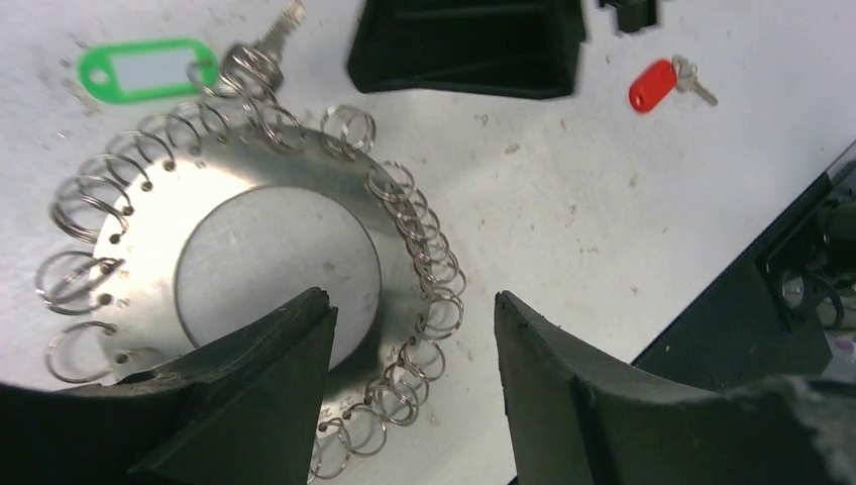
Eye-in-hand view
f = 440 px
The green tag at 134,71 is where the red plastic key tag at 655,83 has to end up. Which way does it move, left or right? left
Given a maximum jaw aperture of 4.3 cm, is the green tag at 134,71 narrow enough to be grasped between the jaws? yes
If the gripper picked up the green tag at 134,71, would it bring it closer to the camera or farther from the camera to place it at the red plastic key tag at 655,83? farther
